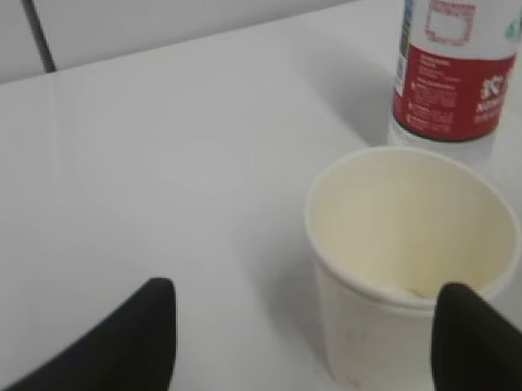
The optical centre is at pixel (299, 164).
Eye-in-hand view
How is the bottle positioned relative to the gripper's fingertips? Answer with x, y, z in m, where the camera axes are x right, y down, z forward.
(0.078, -0.077, 0.150)
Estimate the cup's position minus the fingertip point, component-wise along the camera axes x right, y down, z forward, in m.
(0.047, 0.004, 0.109)
